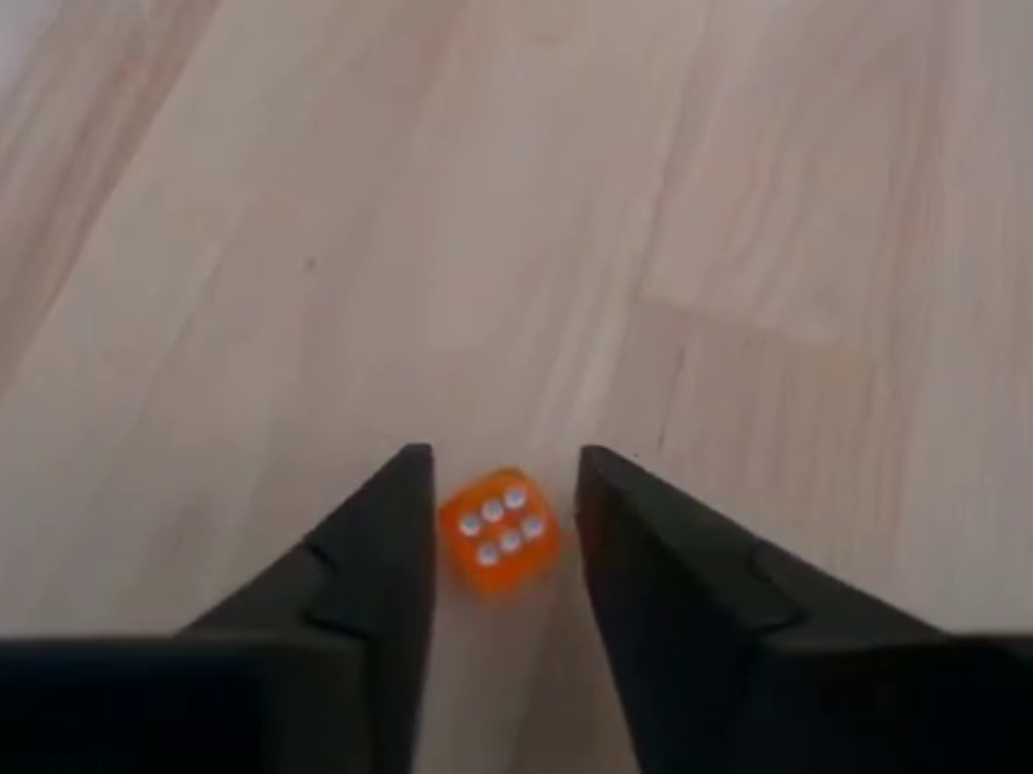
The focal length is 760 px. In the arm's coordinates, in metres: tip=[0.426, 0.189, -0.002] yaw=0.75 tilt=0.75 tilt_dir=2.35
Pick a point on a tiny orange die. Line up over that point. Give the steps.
Tiny orange die: pixel (495, 521)
Going straight down, the gripper lands at: (517, 483)
Gap right in the picture ≈ -0.003 m
Gap up in the picture ≈ -0.005 m
Picture right, in the arm's axes = (cos(yaw), sin(yaw)) = (cos(0.75), sin(0.75)) = (0.732, 0.682)
Picture up, in the arm's axes = (-sin(yaw), cos(yaw)) = (-0.682, 0.732)
Move = gap right × picture right + gap up × picture up = -0.003 × (0.732, 0.682) + (-0.005) × (-0.682, 0.732) = (0.001, -0.006) m
Goal = tip + move = (0.426, 0.189) + (0.001, -0.006) = (0.427, 0.183) m
Length of the move = √(0.001² + (-0.006)²) = 0.006 m
Lined up before moving (within 0.02 m)? 0.006 < 0.02, so yes
